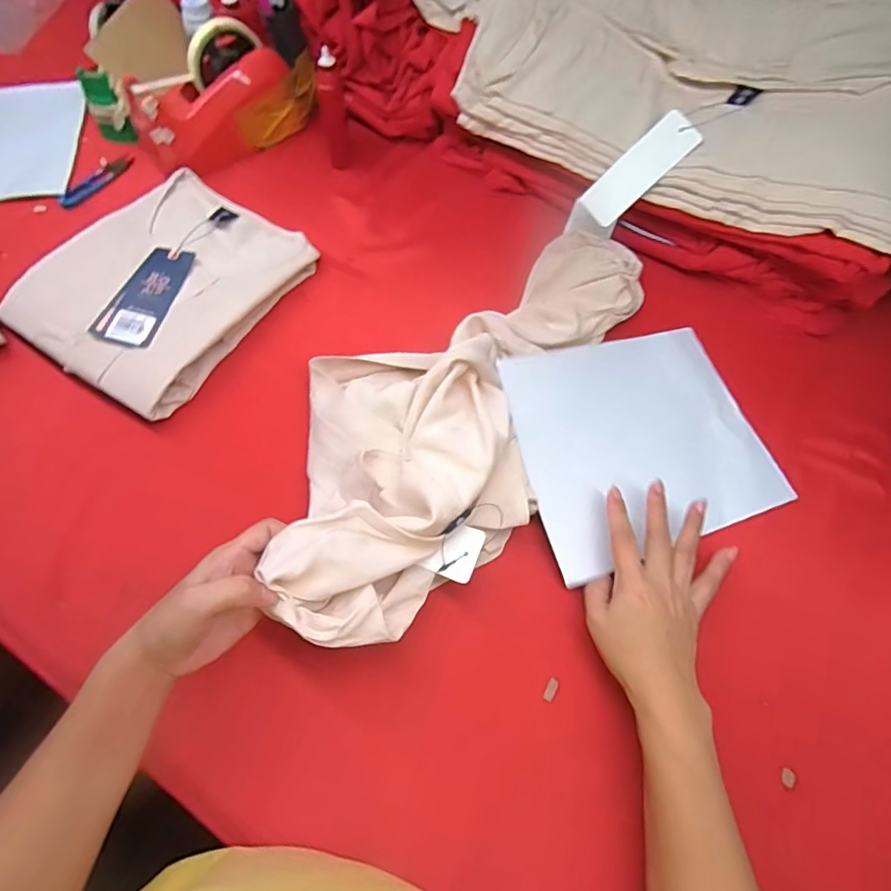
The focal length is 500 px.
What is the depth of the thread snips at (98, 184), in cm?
60.1
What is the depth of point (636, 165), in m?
0.534
